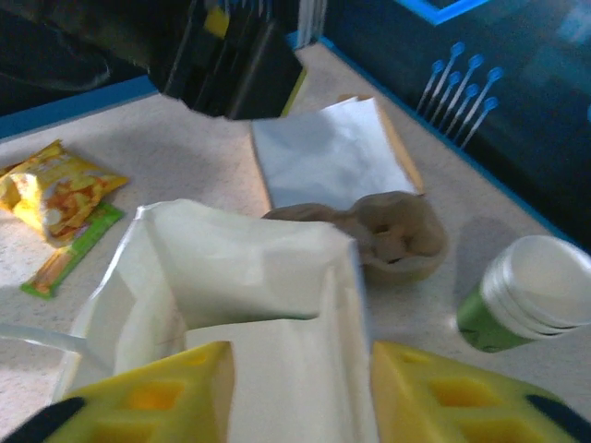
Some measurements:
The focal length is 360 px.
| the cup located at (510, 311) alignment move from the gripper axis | 191 millimetres right / 141 millimetres down. |
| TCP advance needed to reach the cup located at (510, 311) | 189 millimetres. |
